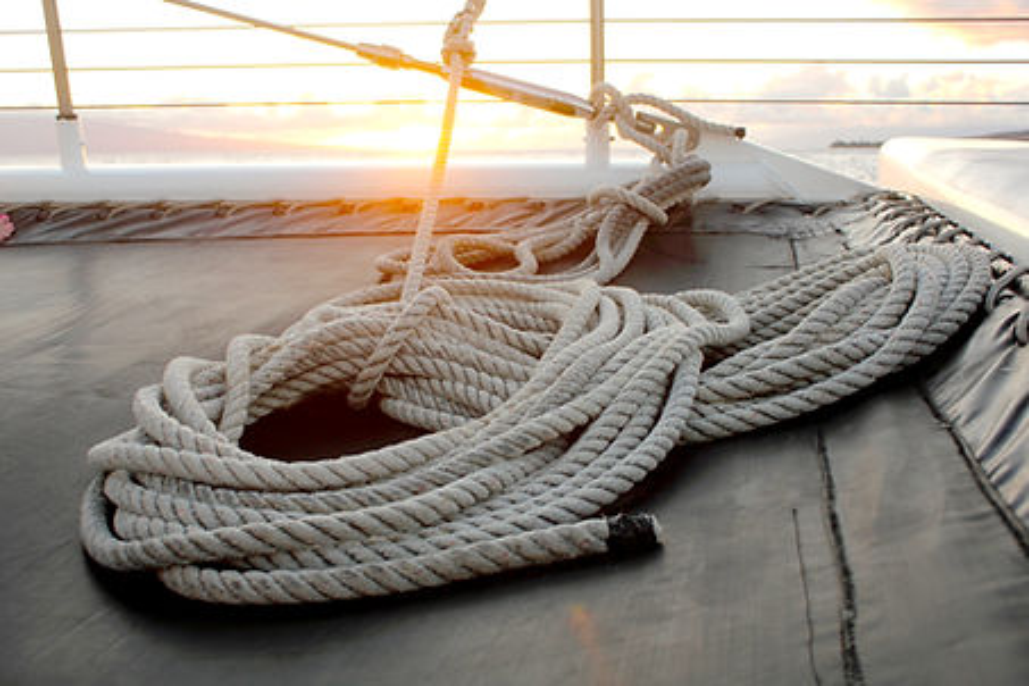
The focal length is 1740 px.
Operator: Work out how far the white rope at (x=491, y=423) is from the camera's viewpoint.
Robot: Around 175.2 centimeters.
